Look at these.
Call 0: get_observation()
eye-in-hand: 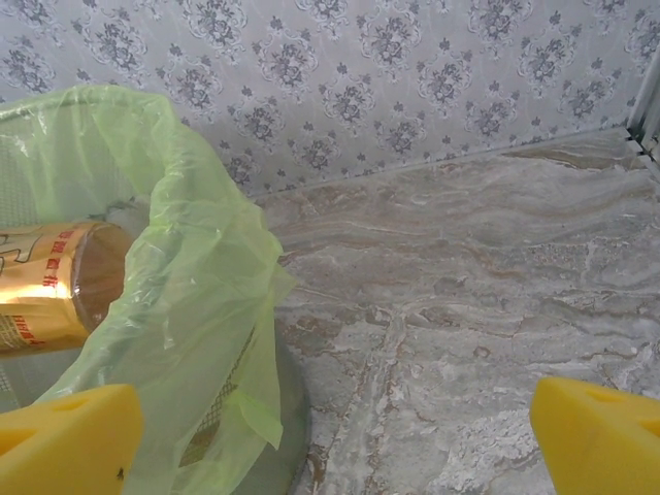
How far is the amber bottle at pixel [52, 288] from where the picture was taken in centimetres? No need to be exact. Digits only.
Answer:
19
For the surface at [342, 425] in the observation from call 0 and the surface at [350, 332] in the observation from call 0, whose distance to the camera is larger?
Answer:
surface at [350, 332] in the observation from call 0
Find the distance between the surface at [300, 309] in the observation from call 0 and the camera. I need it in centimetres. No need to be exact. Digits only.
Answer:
44
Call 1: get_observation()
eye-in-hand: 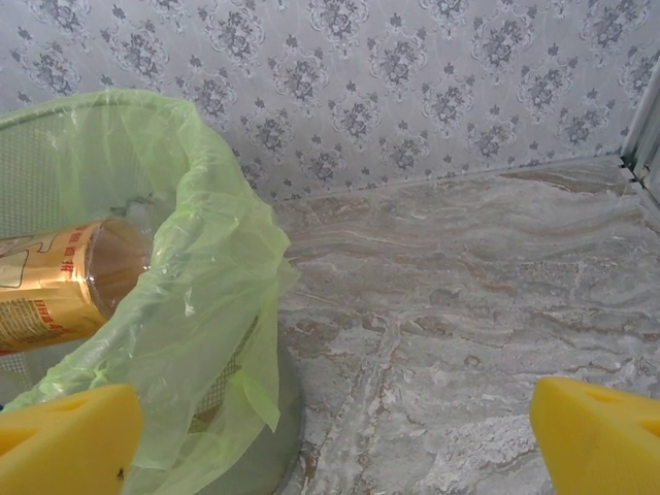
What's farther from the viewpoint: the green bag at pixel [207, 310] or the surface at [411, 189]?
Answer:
surface at [411, 189]
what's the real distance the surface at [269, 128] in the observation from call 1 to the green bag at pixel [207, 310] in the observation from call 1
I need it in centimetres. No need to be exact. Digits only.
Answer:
43
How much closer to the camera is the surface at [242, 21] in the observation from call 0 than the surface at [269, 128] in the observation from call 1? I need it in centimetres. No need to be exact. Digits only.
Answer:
11
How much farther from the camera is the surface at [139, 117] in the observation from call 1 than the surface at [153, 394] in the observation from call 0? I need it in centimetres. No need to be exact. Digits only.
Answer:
12
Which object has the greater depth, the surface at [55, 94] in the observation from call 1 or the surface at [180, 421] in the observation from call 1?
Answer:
surface at [55, 94] in the observation from call 1
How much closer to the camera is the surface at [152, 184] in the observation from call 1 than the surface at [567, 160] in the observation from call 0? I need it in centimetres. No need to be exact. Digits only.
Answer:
22
